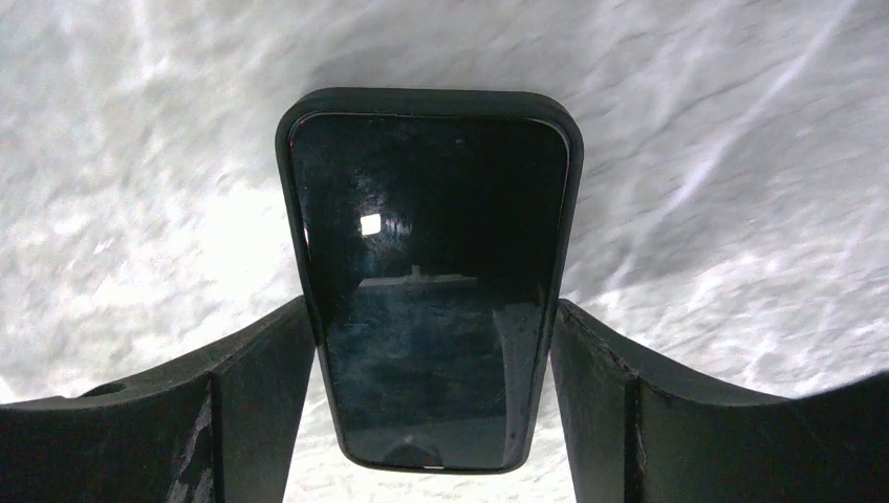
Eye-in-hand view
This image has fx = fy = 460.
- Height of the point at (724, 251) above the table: 0.0 centimetres
